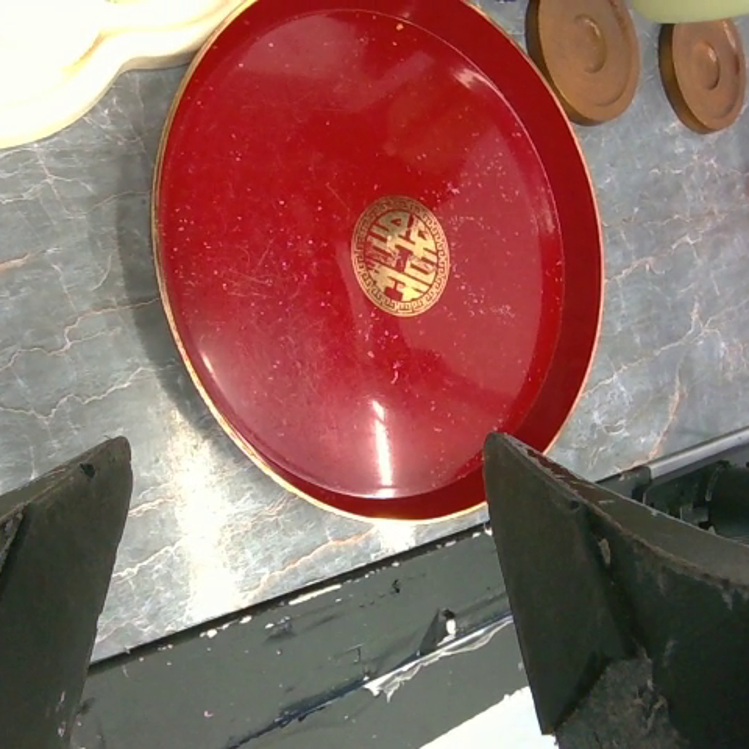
what's the forward distance to the brown coaster at (579, 39) from the fingertips along the approach axis
14.9 inches.
Exercise: find the lateral displacement from the fingertips to the brown coaster at (579, 39).
Right: 7.6 inches.
how far is the gold emblem off the gripper centerline, left or right?
Right: 2.1 inches.
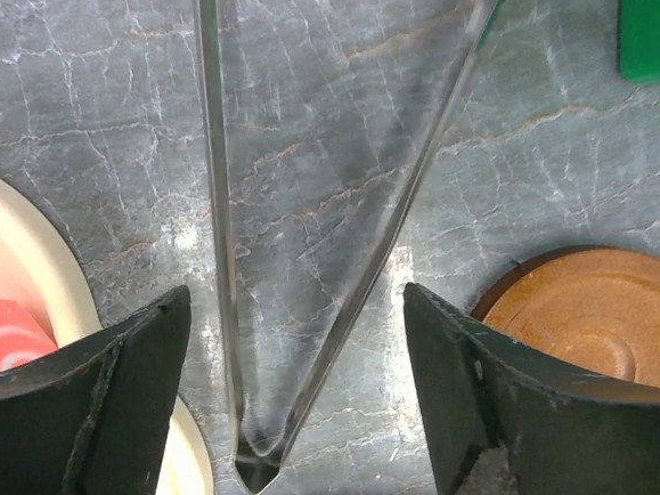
what's the forward distance to the brown coaster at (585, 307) from the fingertips along the approach axis
0.6 inches.
Exercise: find the lateral displacement from the fingertips to the brown coaster.
Right: 4.7 inches.
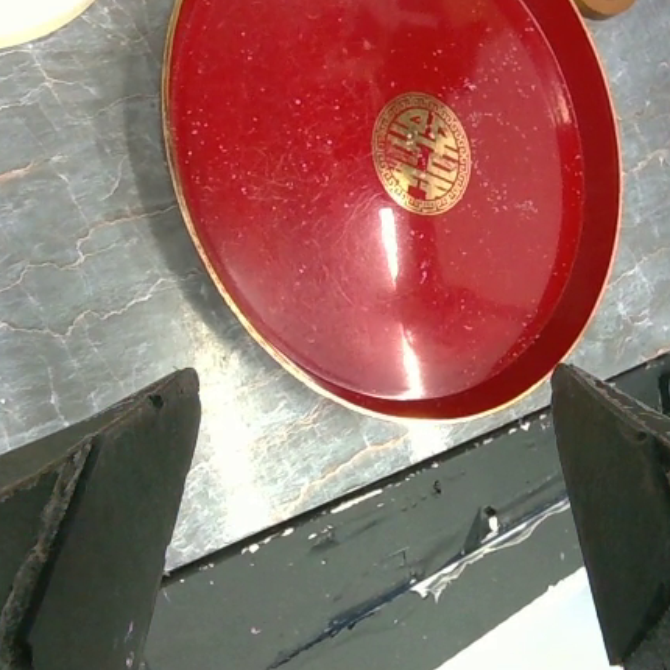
what's the forward distance to the gold emblem from the fingertips along the approach axis
8.7 inches.
Exercise: find the lateral displacement from the fingertips to the gold emblem.
Right: 1.0 inches.
